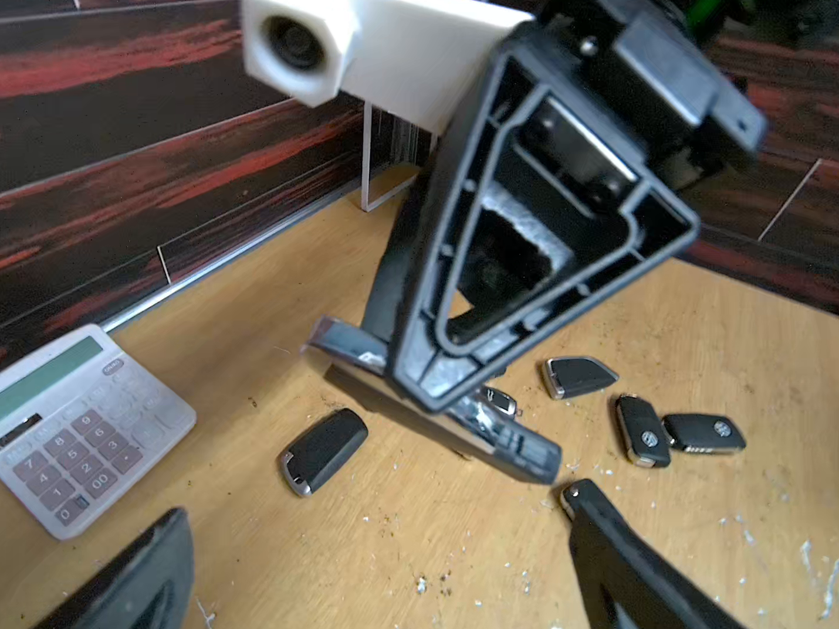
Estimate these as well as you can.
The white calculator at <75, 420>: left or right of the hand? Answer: left
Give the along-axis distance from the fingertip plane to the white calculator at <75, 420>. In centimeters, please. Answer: roughly 18.9 cm
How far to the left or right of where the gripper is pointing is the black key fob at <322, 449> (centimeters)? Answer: left by 4.5 cm
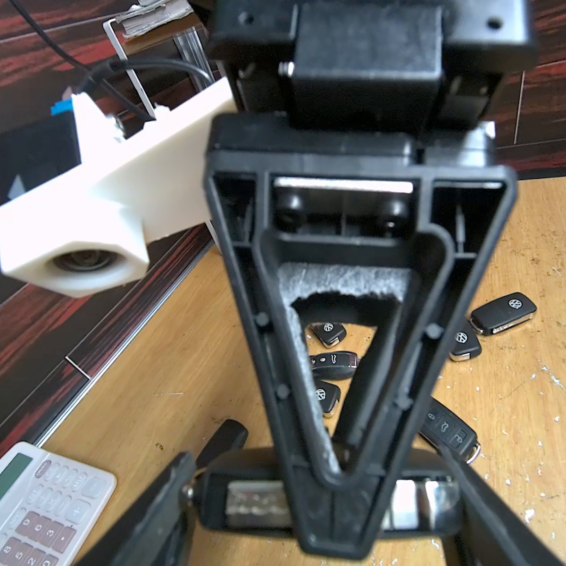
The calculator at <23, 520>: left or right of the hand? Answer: left
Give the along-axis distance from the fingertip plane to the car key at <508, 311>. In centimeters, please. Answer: roughly 23.8 cm
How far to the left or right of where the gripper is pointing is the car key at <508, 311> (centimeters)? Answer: right by 21.8 cm
